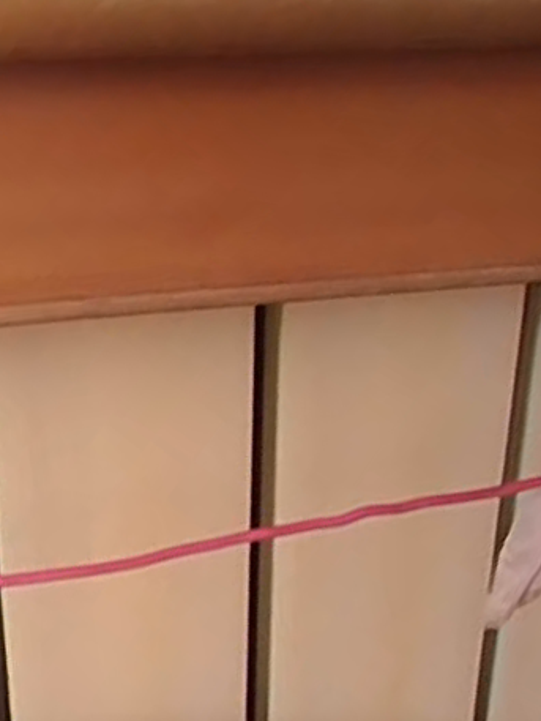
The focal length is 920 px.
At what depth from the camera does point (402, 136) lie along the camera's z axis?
296 millimetres

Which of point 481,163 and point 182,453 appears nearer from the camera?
point 481,163

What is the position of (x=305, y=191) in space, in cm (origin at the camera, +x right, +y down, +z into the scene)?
(1.1, -5.5, 29.9)

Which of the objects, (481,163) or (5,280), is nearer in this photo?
(5,280)

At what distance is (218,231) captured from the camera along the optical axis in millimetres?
294

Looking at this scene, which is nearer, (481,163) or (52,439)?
(481,163)

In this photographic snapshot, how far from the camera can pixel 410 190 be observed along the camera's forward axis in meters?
0.309

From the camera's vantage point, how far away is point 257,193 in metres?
0.292

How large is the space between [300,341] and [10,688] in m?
0.197

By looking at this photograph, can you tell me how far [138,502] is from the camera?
0.387 meters

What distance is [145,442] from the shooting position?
379mm

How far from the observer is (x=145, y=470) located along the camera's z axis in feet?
1.257

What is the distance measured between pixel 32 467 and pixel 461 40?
0.739 feet

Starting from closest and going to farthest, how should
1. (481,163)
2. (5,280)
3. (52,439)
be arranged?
(5,280) < (481,163) < (52,439)

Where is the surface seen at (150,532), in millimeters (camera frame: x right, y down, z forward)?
(-51, 71, 393)

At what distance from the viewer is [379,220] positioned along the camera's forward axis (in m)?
0.312

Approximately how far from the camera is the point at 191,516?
396 mm

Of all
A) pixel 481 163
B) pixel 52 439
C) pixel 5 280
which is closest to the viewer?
pixel 5 280

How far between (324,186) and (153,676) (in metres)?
0.253

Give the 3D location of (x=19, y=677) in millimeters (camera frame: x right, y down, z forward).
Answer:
(-110, 137, 410)

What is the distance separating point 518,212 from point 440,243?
3.0 cm

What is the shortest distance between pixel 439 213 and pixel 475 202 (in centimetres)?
1.4

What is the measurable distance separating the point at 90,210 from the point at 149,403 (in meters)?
0.115
